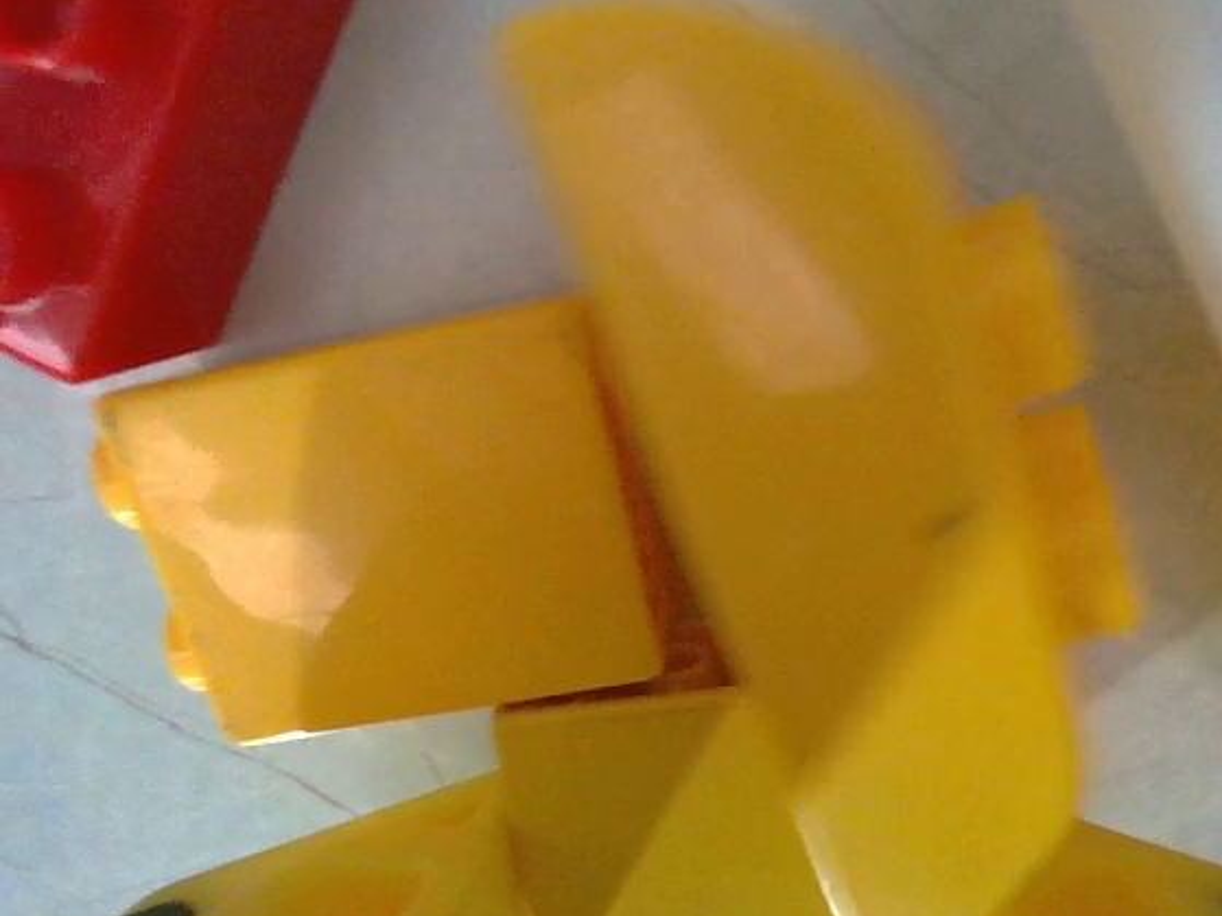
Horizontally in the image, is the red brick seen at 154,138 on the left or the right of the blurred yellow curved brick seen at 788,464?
Left.
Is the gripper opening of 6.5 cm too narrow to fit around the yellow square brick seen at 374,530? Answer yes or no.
No.
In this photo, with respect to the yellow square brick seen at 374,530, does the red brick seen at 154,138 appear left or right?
Left.
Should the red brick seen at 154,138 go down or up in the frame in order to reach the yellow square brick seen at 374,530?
Down.
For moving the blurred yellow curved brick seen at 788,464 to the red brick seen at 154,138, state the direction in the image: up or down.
Up.
